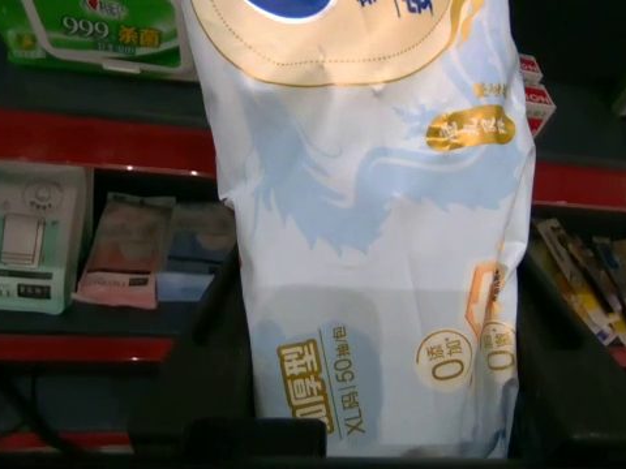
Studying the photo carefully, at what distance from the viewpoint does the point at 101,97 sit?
0.347 metres

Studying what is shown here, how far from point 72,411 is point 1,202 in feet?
1.666

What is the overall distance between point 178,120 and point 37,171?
0.440 meters

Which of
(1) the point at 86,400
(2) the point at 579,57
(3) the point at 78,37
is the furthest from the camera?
(1) the point at 86,400

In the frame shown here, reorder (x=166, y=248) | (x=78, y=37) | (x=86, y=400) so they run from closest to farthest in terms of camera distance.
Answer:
(x=78, y=37), (x=166, y=248), (x=86, y=400)

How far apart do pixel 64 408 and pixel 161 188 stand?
20.89 inches

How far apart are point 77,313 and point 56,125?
423mm

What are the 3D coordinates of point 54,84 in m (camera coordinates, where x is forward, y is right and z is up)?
(0.351, -0.207, 0.120)

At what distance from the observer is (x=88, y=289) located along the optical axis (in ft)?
2.204

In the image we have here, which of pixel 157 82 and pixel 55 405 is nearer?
pixel 157 82

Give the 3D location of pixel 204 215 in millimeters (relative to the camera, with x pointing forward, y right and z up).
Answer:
(769, -194, 34)

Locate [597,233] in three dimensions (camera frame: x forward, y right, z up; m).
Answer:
(0.901, 0.616, 0.001)

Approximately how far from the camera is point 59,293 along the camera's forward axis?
0.655 meters

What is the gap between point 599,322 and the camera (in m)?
0.758

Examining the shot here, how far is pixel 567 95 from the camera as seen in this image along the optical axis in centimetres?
45.9

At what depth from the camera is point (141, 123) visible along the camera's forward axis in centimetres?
33.7

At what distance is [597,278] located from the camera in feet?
2.665

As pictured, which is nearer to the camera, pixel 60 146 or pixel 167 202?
pixel 60 146

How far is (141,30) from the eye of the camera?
1.079ft

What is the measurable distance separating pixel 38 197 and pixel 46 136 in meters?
0.377

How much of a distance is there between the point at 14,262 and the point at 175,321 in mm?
242

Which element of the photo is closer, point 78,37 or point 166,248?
point 78,37

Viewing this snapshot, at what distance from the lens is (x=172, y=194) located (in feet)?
2.621
